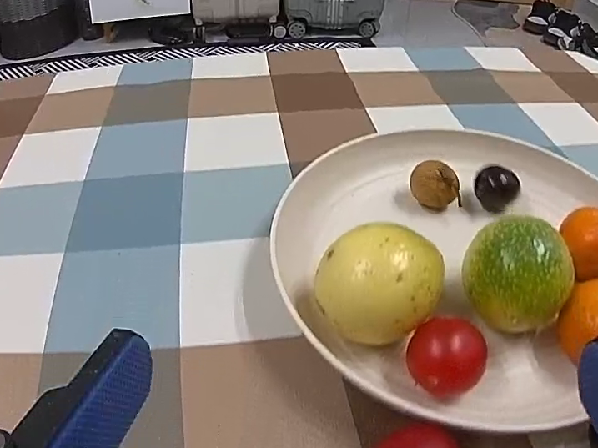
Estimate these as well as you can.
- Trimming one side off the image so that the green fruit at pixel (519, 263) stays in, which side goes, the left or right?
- Left.
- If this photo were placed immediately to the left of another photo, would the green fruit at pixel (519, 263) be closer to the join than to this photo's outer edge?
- Yes.
